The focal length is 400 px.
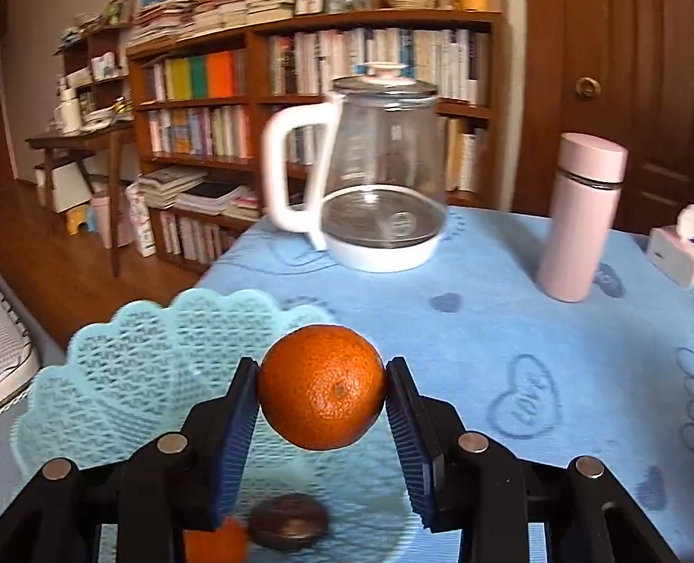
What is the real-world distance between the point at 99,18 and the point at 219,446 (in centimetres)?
267.9

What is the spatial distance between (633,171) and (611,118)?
0.175m

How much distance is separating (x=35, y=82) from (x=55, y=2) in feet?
3.341

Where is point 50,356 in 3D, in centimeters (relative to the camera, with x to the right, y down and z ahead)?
(-80.0, 21.2, 84.5)

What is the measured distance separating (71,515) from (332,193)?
36.4 centimetres

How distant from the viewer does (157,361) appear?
24.0 cm

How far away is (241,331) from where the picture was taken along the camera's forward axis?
26.0cm

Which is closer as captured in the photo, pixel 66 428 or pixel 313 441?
pixel 313 441

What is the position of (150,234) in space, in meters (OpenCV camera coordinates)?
(-1.062, -0.252, 1.954)

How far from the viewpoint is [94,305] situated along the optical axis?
62.48 inches

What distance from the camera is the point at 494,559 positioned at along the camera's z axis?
0.048 meters

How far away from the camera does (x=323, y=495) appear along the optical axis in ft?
0.647

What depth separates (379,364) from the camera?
0.116 m

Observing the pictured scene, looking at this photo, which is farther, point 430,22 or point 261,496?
point 430,22

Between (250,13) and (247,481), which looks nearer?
(247,481)

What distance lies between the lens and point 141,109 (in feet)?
5.205

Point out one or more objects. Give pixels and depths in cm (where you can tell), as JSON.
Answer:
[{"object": "tissue box", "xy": [688, 251]}, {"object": "pale teal lattice basket", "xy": [131, 363], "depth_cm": 22.8}, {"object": "white handle", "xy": [276, 170], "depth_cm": 36.8}, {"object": "pink flask", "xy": [578, 219], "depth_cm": 32.1}, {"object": "dark brown fruit", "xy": [290, 522], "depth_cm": 15.9}]

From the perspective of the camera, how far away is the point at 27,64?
2.628m
